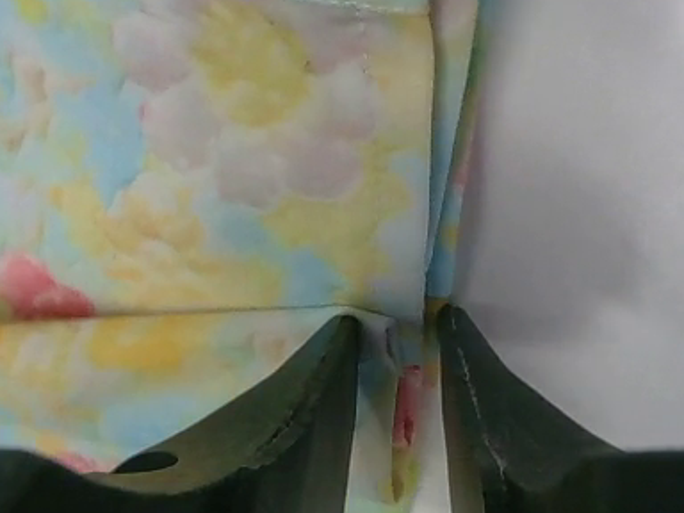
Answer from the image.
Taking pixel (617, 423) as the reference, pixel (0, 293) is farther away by 22mm.
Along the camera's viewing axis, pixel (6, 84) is 143mm out.
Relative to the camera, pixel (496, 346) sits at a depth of 141mm.
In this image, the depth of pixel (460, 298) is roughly 138mm.
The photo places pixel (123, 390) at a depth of 160mm.
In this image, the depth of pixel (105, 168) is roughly 144mm.
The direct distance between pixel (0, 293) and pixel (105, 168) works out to 45mm.
